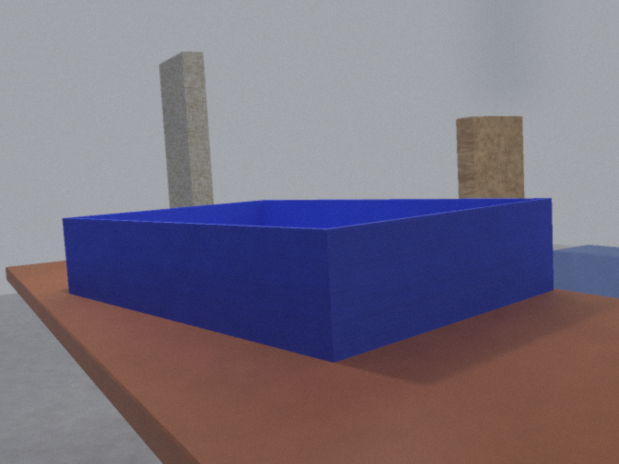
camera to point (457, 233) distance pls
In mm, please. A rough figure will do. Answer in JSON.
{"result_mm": 703}
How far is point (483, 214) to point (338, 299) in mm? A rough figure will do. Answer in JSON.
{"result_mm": 240}
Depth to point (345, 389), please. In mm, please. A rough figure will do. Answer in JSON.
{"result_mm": 511}
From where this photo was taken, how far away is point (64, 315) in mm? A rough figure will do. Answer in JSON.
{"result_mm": 862}
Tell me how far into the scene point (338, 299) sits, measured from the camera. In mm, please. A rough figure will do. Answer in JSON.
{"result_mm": 586}
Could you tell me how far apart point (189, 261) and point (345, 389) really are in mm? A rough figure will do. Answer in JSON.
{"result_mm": 305}
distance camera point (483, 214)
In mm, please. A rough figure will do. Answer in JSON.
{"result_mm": 735}
